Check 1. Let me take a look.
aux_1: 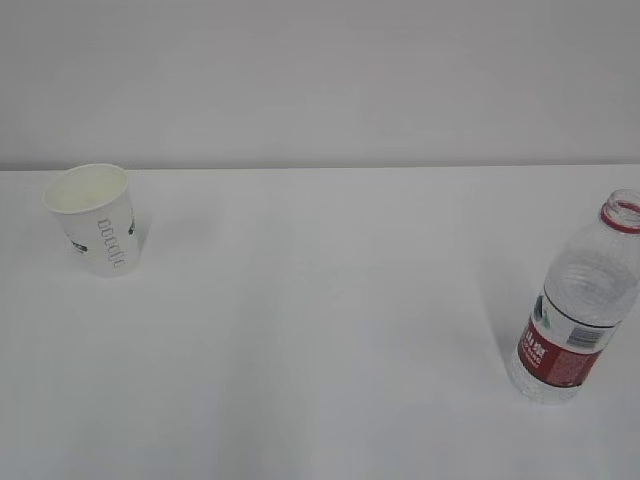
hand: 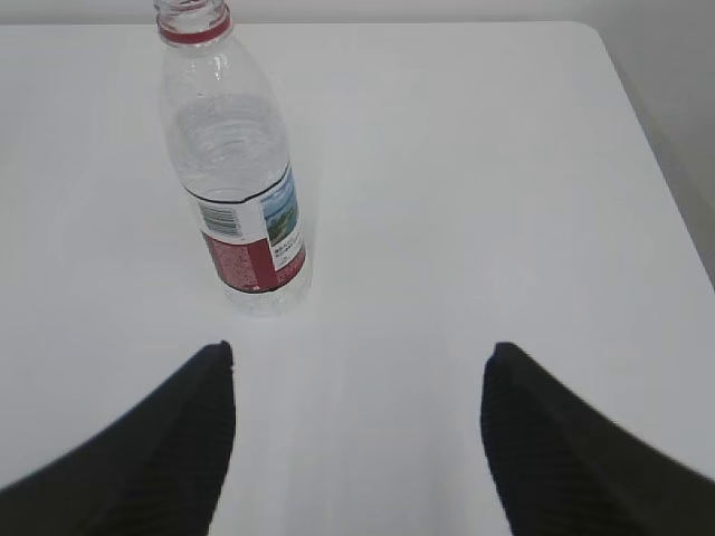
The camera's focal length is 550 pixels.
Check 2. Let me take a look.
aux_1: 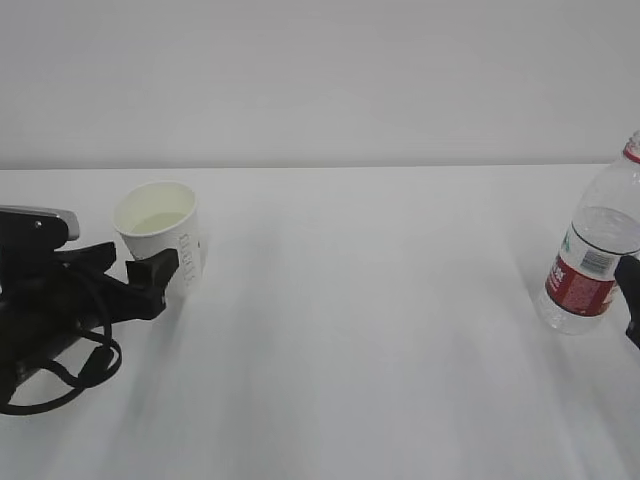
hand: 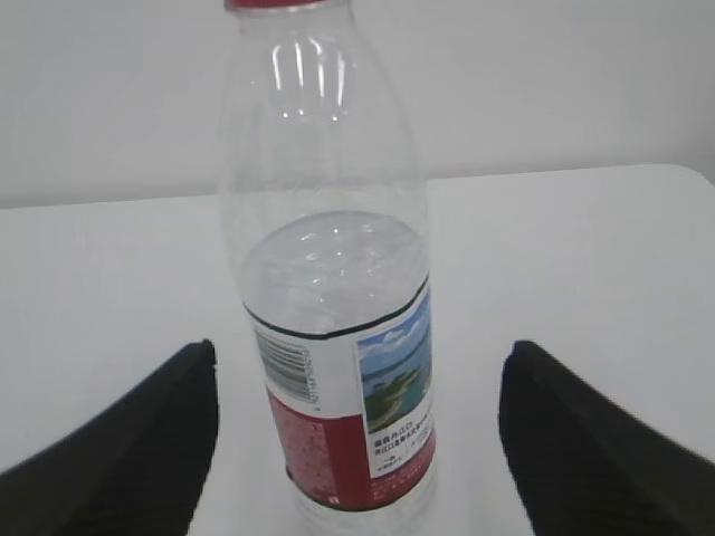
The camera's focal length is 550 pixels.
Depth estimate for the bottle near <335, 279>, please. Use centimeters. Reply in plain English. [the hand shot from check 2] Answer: The bottle near <335, 279> sits about 14.9 centimeters away.
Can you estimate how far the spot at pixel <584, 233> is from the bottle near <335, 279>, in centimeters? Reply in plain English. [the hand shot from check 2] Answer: About 29.1 centimeters apart.
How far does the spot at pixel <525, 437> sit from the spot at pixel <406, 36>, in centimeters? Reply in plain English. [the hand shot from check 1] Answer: Straight line: 56.7 centimeters.
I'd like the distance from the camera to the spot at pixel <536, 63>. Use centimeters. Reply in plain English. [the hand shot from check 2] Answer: I'd estimate 42.2 centimeters.
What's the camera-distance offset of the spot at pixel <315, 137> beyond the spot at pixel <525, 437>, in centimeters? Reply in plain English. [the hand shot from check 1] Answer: Just about 40.4 centimeters.
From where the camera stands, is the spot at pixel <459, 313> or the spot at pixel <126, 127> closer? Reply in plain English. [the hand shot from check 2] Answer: The spot at pixel <459, 313> is nearer.
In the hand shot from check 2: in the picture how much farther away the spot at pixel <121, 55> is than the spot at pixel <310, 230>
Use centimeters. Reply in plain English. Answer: Something like 27.5 centimeters.
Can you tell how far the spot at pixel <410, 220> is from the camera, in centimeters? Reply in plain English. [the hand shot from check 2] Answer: Approximately 41.9 centimeters.
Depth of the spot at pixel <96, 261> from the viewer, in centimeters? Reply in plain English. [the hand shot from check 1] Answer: 41.5 centimeters or so.
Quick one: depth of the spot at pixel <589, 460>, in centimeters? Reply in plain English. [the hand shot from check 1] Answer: The camera is 7.6 centimeters from the spot at pixel <589, 460>.
